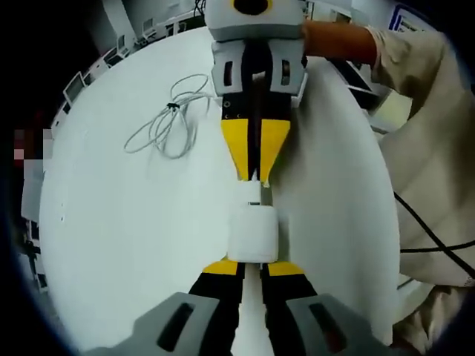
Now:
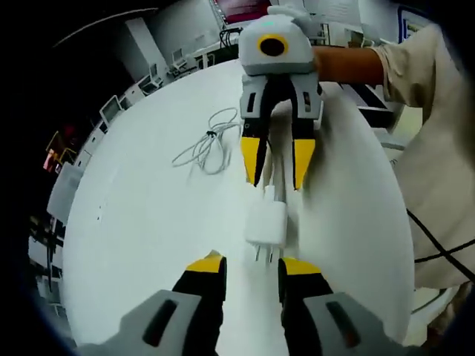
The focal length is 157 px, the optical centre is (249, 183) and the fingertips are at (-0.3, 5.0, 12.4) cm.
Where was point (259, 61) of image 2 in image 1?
[233, 23]
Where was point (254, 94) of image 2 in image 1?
[230, 63]
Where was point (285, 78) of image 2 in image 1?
[263, 43]
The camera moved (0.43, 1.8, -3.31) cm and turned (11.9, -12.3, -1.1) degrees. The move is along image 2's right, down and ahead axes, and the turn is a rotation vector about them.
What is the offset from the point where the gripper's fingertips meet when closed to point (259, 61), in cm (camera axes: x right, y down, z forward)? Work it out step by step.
In image 1: (233, 23)
Lens distortion: too large to triangulate
Estimated depth ~ 13.1 cm
Right of the camera ~ 1.1 cm
Down from the camera ~ -13.0 cm
From the fingertips = (right, down, depth) - fingertips = (1.1, -13.0, 13.1) - (-0.3, 5.0, 12.4) = (1.4, -18.0, 0.7) cm
Between the fingers? no
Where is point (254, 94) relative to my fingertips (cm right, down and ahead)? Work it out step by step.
In image 1: (230, 63)
Lens distortion: too large to triangulate
Estimated depth ~ 16.3 cm
Right of the camera ~ 0.6 cm
Down from the camera ~ -10.4 cm
From the fingertips = (right, down, depth) - fingertips = (0.6, -10.4, 16.3) - (-0.3, 5.0, 12.4) = (0.9, -15.4, 3.9) cm
Between the fingers? no
